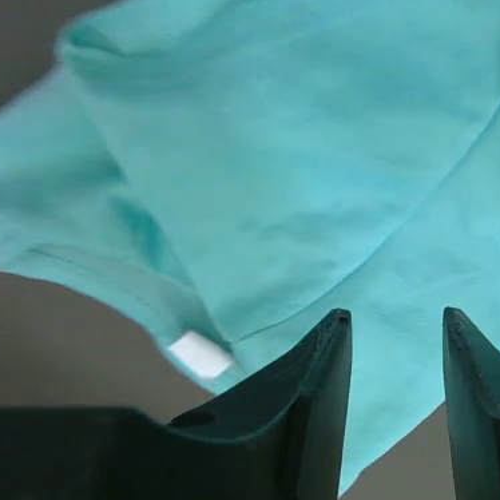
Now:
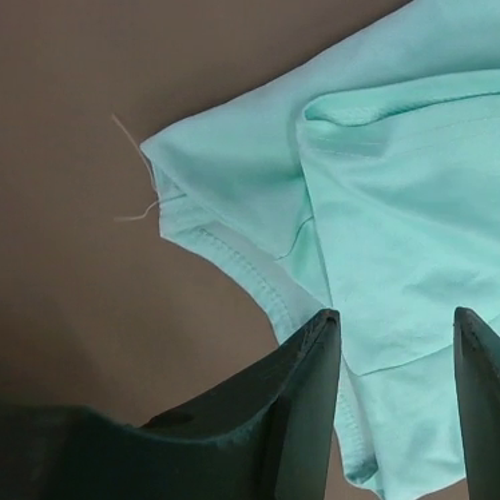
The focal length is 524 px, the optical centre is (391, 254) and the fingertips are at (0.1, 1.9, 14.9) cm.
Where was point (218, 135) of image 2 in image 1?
[11, 145]
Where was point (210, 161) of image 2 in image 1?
[12, 175]
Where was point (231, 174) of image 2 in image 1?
[38, 184]
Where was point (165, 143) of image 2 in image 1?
out of view
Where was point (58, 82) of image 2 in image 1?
out of view
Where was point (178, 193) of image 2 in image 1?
out of view
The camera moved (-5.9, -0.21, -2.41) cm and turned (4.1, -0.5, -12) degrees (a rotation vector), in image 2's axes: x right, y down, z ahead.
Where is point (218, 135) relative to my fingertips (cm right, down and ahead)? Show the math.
Same point in image 1: (11, 145)
Lens distortion: small
Corrected for the turn = (11, 145) rotated by (-4.1, 0.5, 12) degrees = (51, 110)
Disparity in x = 51 − 218 = -167 px
Pixels from centre = 51 − 391 = -340 px
Depth = (focal length × move right − pixels from centre × move ahead) / disparity = (524 × (-5.9) − (-340) × (-2.41)) / (-167) = (-3091.6 − 819.4) / (-167) = -3911 / (-167) = 23.4 cm
Right of the camera = (x − centre x) × depth / focal length = (218 − 391) × 23.4 / 524 = -7.7 cm
Down from the camera = (y − centre y) × depth / focal length = (135 − 254) × 23.4 / 524 = -5.3 cm
From the fingertips = (right, down, depth) − fingertips = (-7.7, -5.3, 23.4) − (0.1, 1.9, 14.9) = (-7.8, -7.2, 8.5) cm
Between the fingers? no
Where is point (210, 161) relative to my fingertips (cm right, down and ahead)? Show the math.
Same point in image 1: (12, 175)
Lens distortion: small
Corrected for the turn = (12, 175) rotated by (-4.1, 0.5, 12) degrees = (44, 138)
Disparity in x = 44 − 210 = -166 px
Pixels from centre = 44 − 391 = -347 px
Depth = (focal length × move right − pixels from centre × move ahead) / disparity = (524 × (-5.9) − (-347) × (-2.41)) / (-166) = (-3091.6 − 836.27) / (-166) = -3927.87 / (-166) = 23.7 cm
Right of the camera = (x − centre x) × depth / focal length = (210 − 391) × 23.7 / 524 = -8.2 cm
Down from the camera = (y − centre y) × depth / focal length = (161 − 254) × 23.7 / 524 = -4.2 cm
From the fingertips = (right, down, depth) − fingertips = (-8.2, -4.2, 23.7) − (0.1, 1.9, 14.9) = (-8.3, -6.1, 8.8) cm
Between the fingers? no
